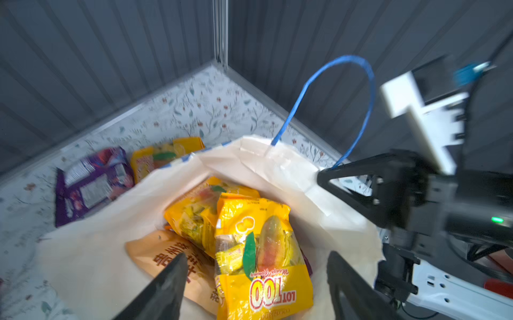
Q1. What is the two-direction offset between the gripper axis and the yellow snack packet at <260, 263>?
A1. 0.008 metres right, 0.147 metres down

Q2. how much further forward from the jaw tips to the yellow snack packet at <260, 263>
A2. about 0.103 metres

